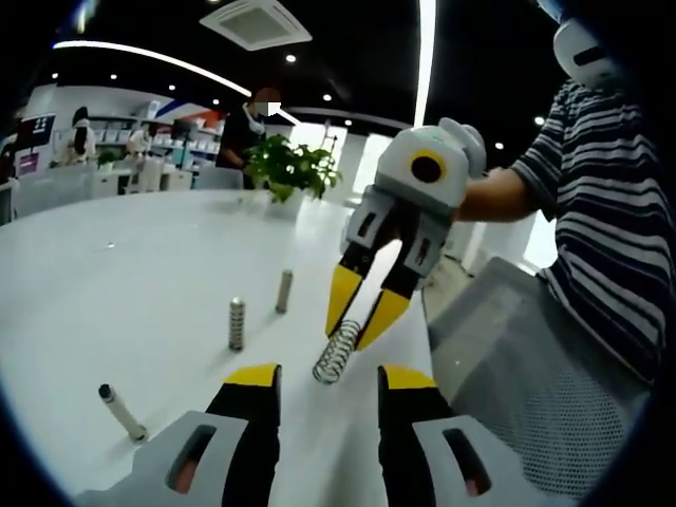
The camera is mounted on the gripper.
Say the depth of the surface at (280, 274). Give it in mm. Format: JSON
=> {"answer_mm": 391}
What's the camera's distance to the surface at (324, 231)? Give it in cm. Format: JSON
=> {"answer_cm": 79.2}
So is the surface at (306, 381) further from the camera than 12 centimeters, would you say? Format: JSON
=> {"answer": true}
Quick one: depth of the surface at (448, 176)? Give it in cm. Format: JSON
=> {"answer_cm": 14.2}
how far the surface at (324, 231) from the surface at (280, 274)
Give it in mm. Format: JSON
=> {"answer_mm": 425}
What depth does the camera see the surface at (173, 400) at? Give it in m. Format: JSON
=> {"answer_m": 0.117}
